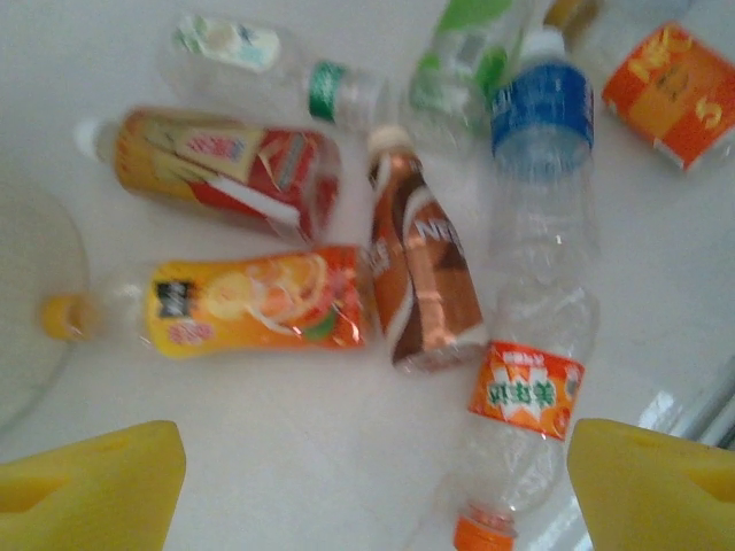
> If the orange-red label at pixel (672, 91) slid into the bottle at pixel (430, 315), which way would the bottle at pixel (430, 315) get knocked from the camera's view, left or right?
left
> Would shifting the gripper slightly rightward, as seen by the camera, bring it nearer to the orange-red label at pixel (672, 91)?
yes
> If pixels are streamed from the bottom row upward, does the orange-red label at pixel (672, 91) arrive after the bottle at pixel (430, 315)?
yes
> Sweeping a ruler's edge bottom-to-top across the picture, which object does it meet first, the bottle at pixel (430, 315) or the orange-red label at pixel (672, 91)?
the bottle
